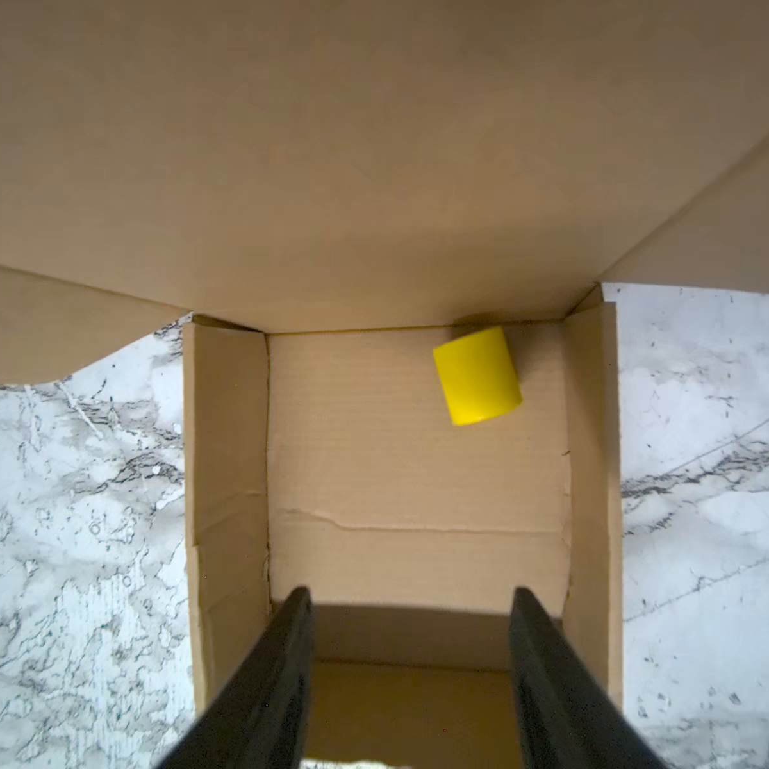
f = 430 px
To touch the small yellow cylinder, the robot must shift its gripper 1.0 inches to the right, 0.3 inches up and 3.3 inches forward.
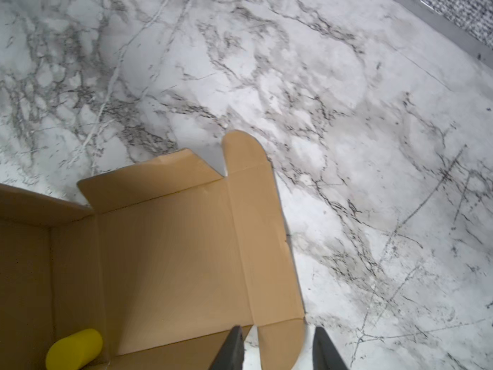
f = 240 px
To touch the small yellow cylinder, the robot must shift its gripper 7.5 inches to the left, 5.1 inches down and 3.2 inches forward.
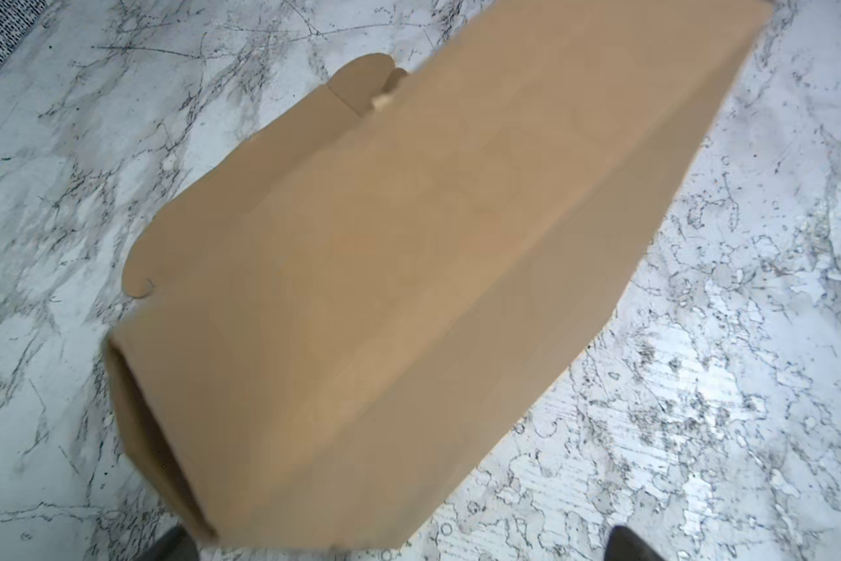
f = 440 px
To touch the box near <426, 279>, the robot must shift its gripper 0.3 inches to the right, 2.2 inches up and 0.3 inches forward.
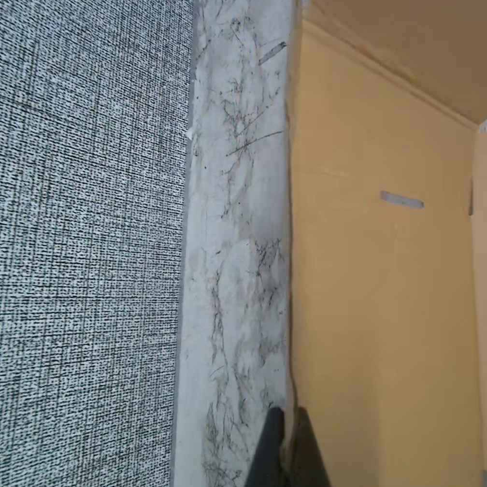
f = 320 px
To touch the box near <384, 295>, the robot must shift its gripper 1.9 inches to the right, 0.0 inches up and 2.4 inches forward.
